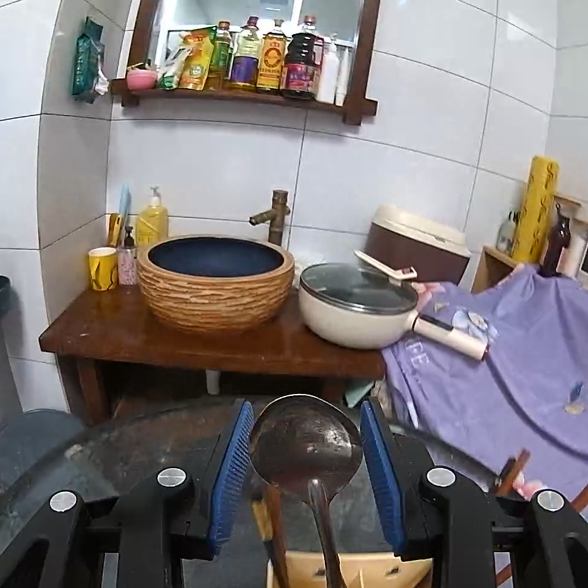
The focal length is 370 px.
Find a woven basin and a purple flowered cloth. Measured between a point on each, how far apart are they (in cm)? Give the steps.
Woven basin: at (215, 283), depth ≈ 72.1 cm
Purple flowered cloth: at (583, 389), depth ≈ 68.1 cm
Gap in the image plane ≈ 85.5 cm
Depth gap = 72.1 - 68.1 = 4.0 cm
Straight-line distance = √(gap in the image plane² + depth gap²) = √(85.5² + 4.0²) = 85.6 cm
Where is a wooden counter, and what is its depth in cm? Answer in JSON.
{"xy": [115, 328], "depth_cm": 77.4}
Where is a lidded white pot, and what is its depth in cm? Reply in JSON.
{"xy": [358, 304], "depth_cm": 78.2}
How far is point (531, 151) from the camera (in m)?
1.10
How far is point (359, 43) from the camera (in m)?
0.88
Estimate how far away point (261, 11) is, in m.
0.84
